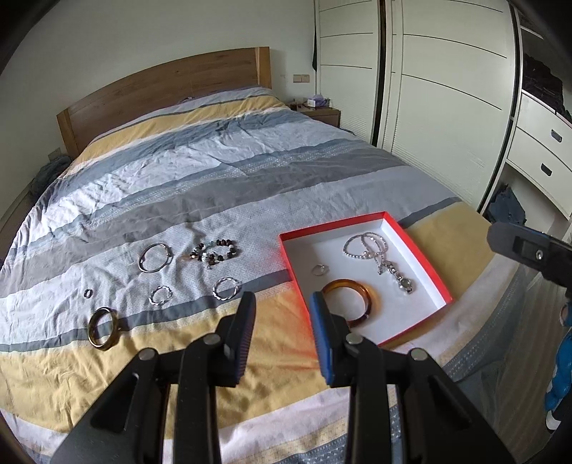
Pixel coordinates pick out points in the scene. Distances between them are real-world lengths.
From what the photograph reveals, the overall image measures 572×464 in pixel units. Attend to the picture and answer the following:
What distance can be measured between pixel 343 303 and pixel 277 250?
0.452 ft

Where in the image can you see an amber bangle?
(352, 299)

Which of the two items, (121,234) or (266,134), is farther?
(266,134)

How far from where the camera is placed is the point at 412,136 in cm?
111.1

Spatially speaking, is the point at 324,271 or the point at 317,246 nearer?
the point at 324,271

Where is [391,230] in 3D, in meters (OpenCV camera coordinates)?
(0.196, -0.018, 0.364)

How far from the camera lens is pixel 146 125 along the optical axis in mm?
1040

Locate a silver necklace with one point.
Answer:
[365,244]

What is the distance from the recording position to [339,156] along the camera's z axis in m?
0.637

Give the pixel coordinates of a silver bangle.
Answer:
(154, 253)

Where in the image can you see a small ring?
(319, 270)

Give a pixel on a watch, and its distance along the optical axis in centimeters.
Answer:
[406, 282], 30.0 centimeters

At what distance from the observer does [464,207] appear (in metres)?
0.445

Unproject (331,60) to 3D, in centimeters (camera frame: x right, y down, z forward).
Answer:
(42.0, -155.4, 139.2)

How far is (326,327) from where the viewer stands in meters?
0.088

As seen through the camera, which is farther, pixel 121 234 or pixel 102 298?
pixel 121 234

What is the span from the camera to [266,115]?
1.110 metres

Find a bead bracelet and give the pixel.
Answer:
(215, 253)

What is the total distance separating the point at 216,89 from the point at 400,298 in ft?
5.999

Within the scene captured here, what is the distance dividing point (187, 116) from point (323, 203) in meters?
1.193

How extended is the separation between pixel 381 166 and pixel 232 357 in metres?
0.651

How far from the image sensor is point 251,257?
35.5 centimetres

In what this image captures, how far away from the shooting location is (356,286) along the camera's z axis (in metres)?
0.302
